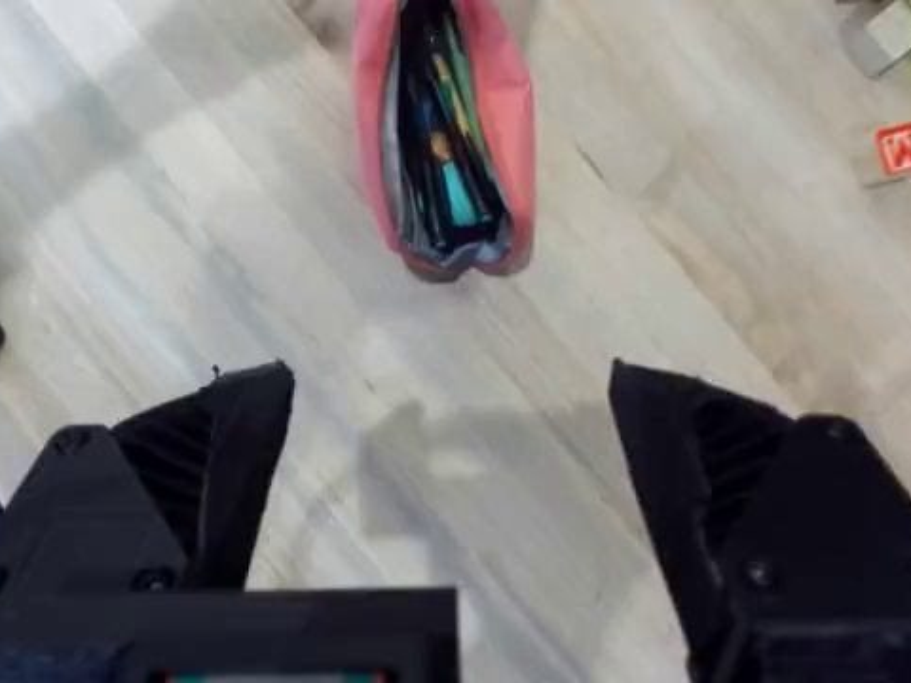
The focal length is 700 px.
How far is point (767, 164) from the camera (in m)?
0.47
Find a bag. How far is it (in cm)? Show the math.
Pixel: (445, 110)
Edge pixels: (360, 141), (533, 136)
Size in pixels = √((533 − 360)² + (141 − 136)²) = 173 px
Physical size ≈ 9.7 cm
Depth = focal length × physical size / size in pixels = 700 × 9.7 / 173 = 39.2 cm
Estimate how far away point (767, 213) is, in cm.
46.5
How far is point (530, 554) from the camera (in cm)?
45.4
